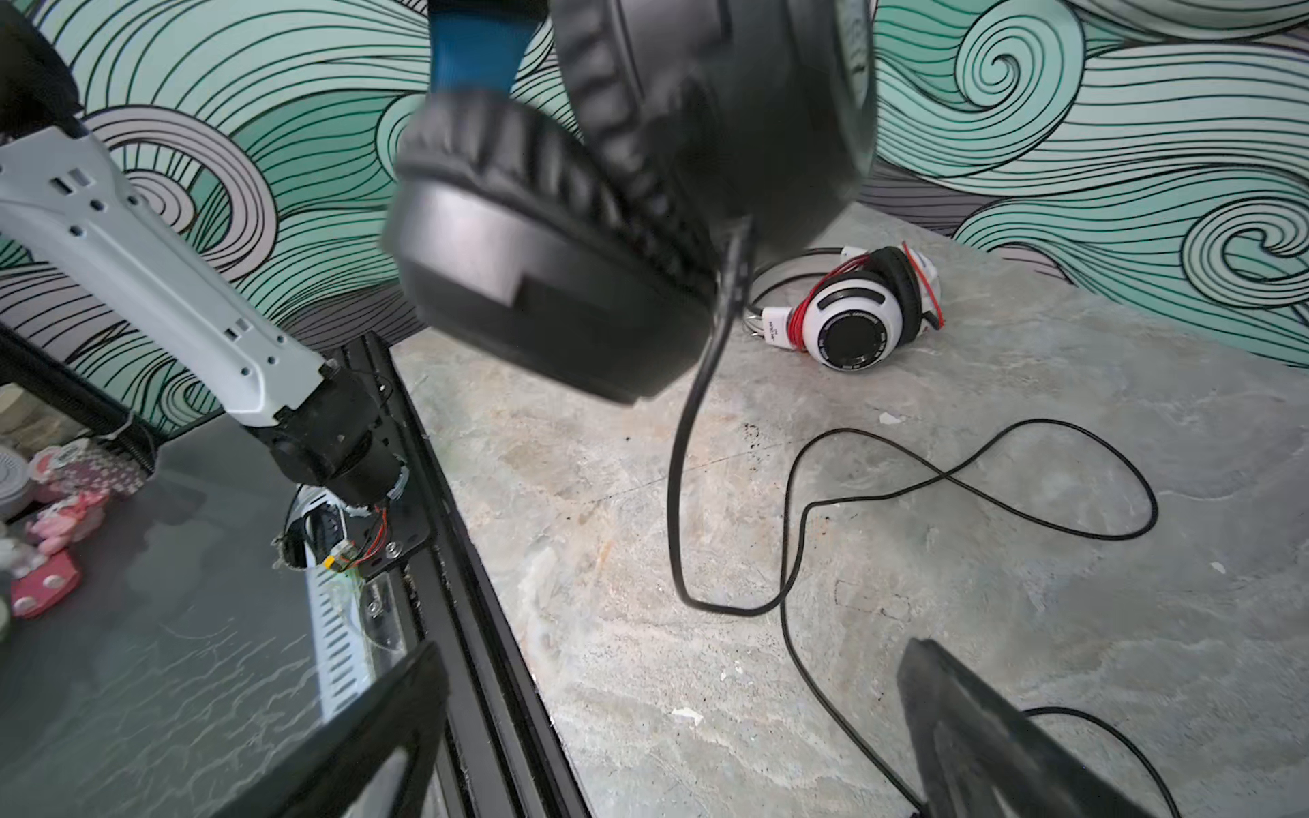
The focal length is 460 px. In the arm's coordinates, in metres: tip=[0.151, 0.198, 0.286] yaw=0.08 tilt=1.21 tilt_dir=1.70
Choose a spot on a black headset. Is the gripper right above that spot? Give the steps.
Black headset: at (552, 240)
Spot straight below the gripper: (725, 793)
Offset right in the picture ≈ -0.017 m
Offset up in the picture ≈ 0.064 m
Picture right, in the arm's axes = (cos(yaw), sin(yaw)) = (cos(0.08), sin(0.08)) = (0.997, 0.080)
Picture up, in the arm's axes = (-sin(yaw), cos(yaw)) = (-0.080, 0.997)
Move = offset right * picture right + offset up * picture up = -0.017 * (0.997, 0.080) + 0.064 * (-0.080, 0.997) = (-0.022, 0.062) m
Target = tip + move = (0.151, 0.198) + (-0.022, 0.062) = (0.129, 0.260) m
Length of the move = sqrt((-0.022)^2 + 0.062^2) = 0.066 m
Lined up (within 0.02 m)? 0.066 >= 0.02, so no
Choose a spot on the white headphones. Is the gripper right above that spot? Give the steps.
White headphones: at (866, 311)
Spot straight below the gripper: (725, 793)
Offset right in the picture ≈ 0.171 m
Offset up in the picture ≈ 0.337 m
Picture right, in the arm's axes = (cos(yaw), sin(yaw)) = (cos(0.08), sin(0.08)) = (0.997, 0.080)
Picture up, in the arm's axes = (-sin(yaw), cos(yaw)) = (-0.080, 0.997)
Move = offset right * picture right + offset up * picture up = 0.171 * (0.997, 0.080) + 0.337 * (-0.080, 0.997) = (0.144, 0.350) m
Target = tip + move = (0.151, 0.198) + (0.144, 0.350) = (0.295, 0.548) m
Length of the move = sqrt(0.144^2 + 0.350^2) = 0.378 m
Lined up (within 0.02 m)? 0.378 >= 0.02, so no
